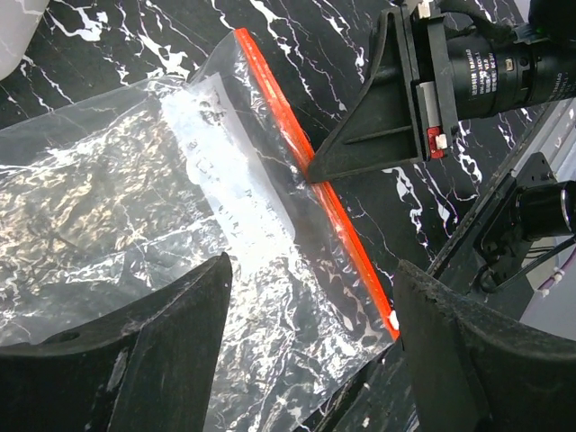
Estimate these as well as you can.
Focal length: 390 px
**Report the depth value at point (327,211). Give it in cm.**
28.8

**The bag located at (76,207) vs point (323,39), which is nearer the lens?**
bag located at (76,207)

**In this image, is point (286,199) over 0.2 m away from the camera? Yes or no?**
Yes

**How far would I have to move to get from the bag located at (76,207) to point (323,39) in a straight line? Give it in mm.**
246

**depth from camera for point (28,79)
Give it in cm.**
23.6

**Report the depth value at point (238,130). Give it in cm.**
29.3

